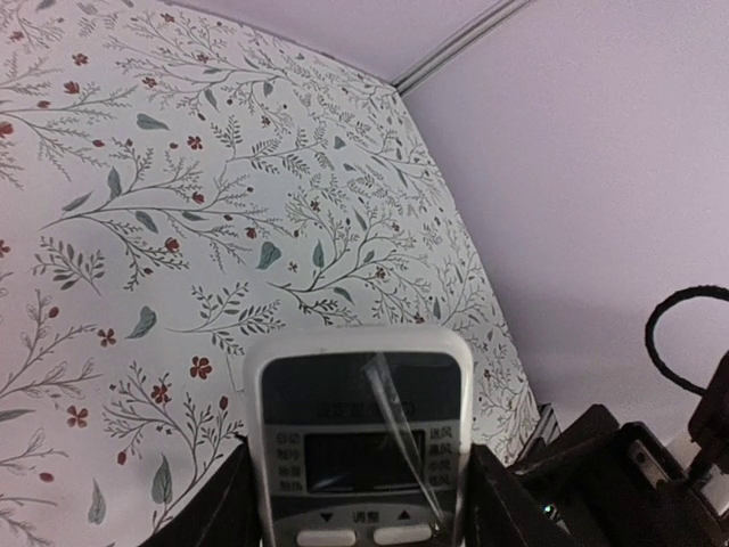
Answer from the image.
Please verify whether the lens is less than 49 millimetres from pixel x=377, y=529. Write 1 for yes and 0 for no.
0
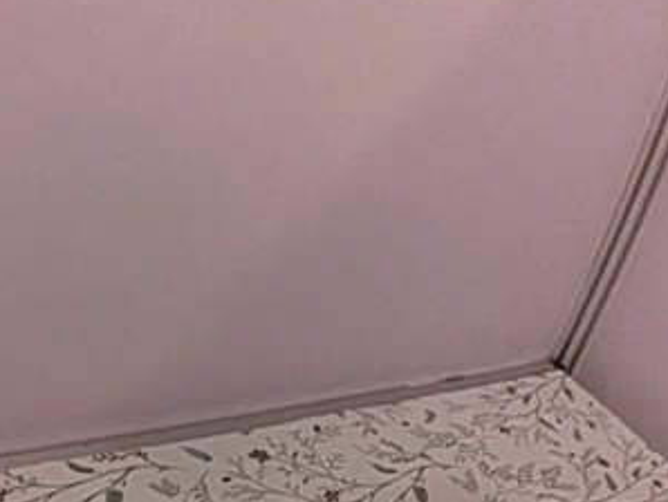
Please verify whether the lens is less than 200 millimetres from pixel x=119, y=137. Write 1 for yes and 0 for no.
0
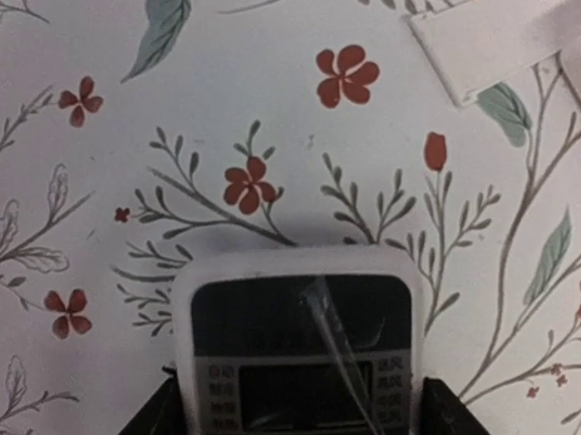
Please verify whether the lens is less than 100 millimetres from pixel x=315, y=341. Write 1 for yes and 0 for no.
1
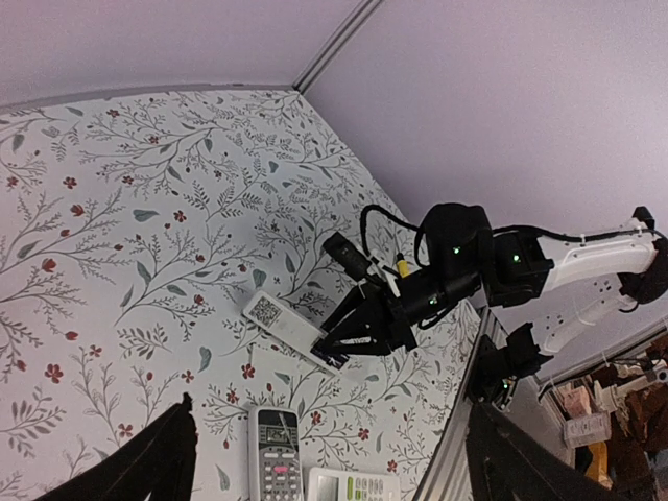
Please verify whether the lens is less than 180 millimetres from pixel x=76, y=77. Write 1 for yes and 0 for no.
0
